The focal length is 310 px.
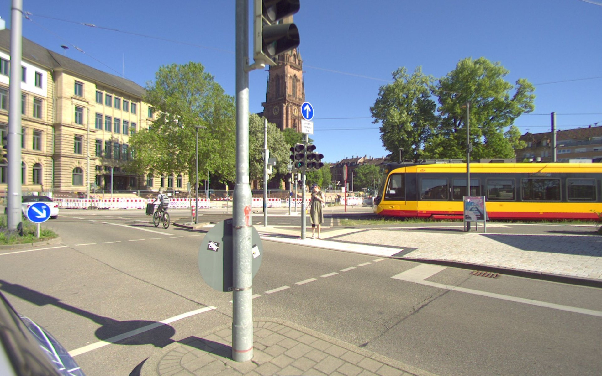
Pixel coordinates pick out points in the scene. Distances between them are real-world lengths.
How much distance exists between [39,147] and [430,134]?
56.5 meters

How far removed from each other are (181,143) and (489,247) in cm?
4373

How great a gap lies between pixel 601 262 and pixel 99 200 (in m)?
45.7

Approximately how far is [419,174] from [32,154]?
50.7 meters

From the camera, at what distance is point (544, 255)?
24.0 feet

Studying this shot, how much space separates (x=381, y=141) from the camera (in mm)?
46683

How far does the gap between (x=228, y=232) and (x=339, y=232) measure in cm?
458

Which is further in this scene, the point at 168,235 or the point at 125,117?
the point at 125,117

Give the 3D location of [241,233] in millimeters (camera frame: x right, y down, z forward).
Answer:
(-2168, 1811, 12395)

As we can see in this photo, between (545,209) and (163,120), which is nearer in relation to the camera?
(545,209)

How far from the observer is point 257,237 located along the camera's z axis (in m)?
11.5

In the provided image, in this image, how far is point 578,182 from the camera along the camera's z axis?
19008 millimetres

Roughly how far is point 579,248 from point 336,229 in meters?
7.87

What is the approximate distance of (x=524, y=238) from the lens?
971 cm

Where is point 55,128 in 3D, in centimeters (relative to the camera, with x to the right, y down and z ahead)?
(-3603, -843, 4668)

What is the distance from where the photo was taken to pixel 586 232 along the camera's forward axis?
1107cm

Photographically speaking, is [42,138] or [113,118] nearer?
[42,138]

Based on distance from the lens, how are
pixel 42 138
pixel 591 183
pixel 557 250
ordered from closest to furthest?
pixel 557 250, pixel 591 183, pixel 42 138

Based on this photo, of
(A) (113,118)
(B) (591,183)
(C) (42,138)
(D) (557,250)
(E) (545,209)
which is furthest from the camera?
(A) (113,118)

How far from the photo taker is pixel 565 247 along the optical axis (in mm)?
8424

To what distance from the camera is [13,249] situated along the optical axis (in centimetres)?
838

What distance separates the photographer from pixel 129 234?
1179 centimetres

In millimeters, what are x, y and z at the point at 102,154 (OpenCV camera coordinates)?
(-32910, -5322, 53201)
